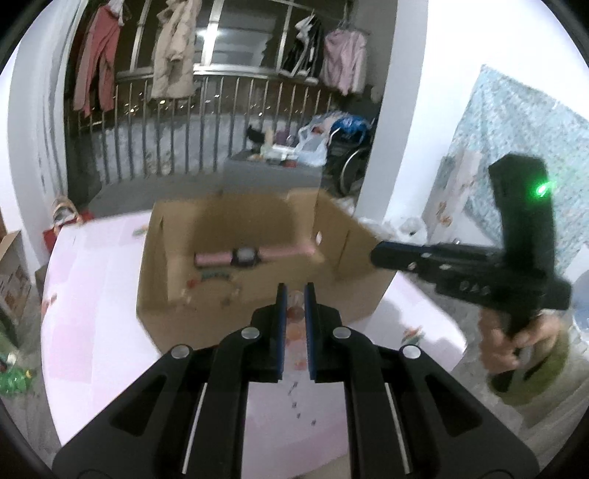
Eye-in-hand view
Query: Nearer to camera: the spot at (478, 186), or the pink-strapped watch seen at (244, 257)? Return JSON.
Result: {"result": "pink-strapped watch seen at (244, 257)"}
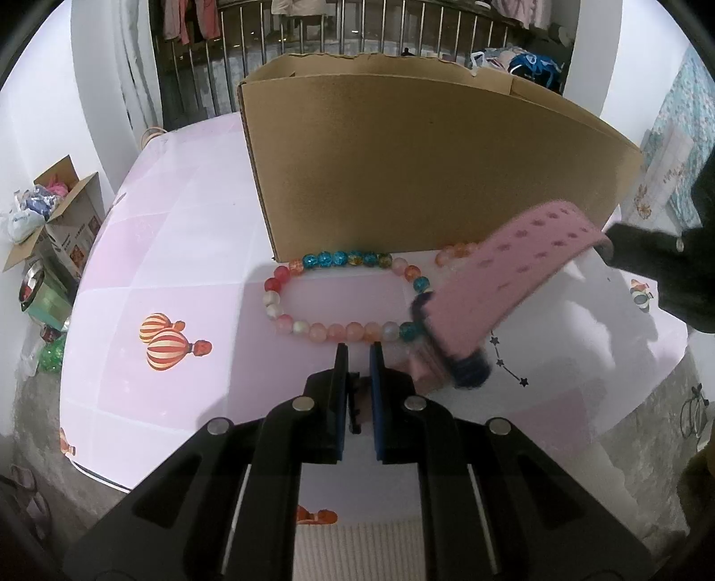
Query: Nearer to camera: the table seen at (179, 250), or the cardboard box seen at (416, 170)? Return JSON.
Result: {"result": "cardboard box"}
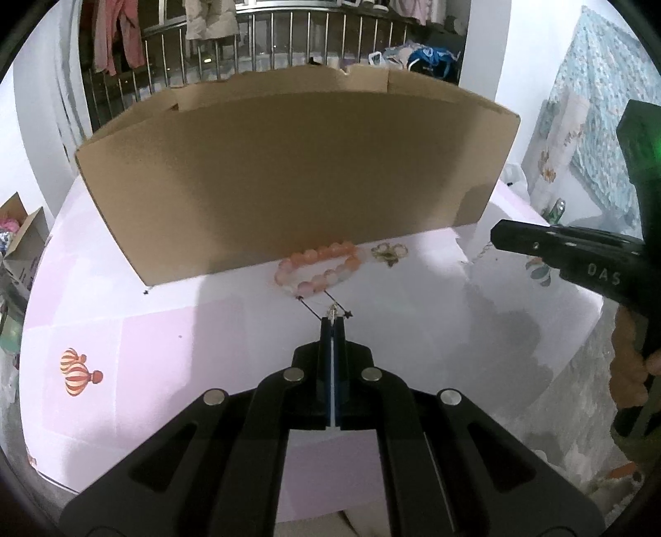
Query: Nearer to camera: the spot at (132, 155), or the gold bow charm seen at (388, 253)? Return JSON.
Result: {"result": "spot at (132, 155)"}
